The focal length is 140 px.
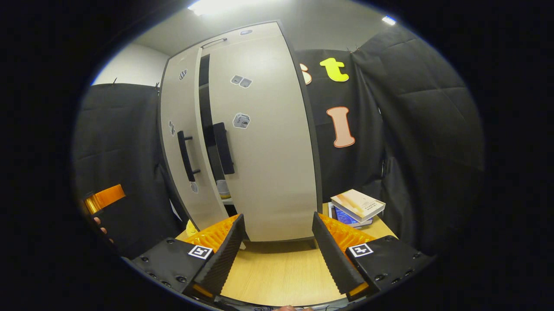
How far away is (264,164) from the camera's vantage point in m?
0.337

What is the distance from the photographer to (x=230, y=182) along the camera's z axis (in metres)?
0.344

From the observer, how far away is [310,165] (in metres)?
0.342

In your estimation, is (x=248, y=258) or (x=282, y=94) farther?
(x=248, y=258)

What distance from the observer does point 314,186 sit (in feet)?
1.169

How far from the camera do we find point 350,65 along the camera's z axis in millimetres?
759

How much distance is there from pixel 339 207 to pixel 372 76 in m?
1.038

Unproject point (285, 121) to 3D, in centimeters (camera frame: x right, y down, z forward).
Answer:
(1.8, -10.0, 31.6)

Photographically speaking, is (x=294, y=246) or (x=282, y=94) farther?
(x=294, y=246)

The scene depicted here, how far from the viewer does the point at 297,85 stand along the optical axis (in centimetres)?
29.8

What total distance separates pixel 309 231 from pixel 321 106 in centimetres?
80.5

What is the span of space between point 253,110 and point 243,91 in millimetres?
62

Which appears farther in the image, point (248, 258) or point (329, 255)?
point (248, 258)

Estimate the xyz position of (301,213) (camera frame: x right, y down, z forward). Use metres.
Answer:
(0.072, 0.186, 0.377)

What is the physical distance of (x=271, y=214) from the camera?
0.375 metres

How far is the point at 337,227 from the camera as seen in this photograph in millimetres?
102

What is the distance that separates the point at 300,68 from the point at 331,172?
0.766 metres
